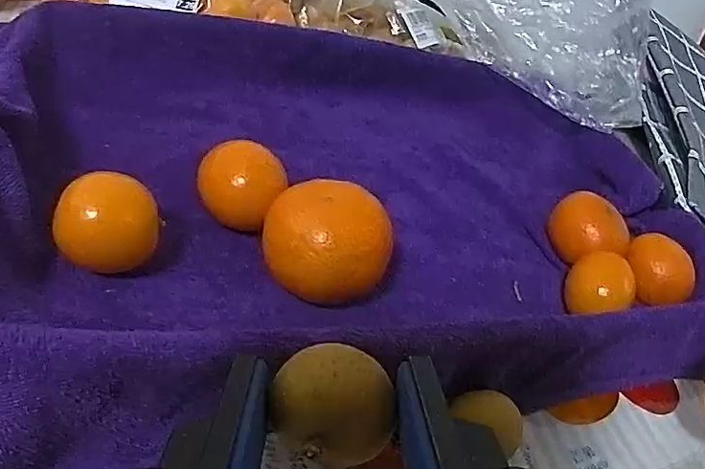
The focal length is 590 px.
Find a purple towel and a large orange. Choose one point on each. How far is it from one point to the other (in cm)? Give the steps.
Purple towel: pixel (17, 381), depth ~ 11.2 cm
Large orange: pixel (327, 238), depth ~ 18.2 cm
Gap in the image plane ~ 7.3 cm
Depth gap = 18.2 - 11.2 = 7.0 cm
Straight-line distance = sqrt(gap in the image plane**2 + depth gap**2) = sqrt(7.3**2 + 7.0**2) = 10.1 cm
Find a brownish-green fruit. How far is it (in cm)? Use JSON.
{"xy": [331, 394], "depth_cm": 11.3}
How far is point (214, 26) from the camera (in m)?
0.289
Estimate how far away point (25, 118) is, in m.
0.184
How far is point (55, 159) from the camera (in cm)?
20.7
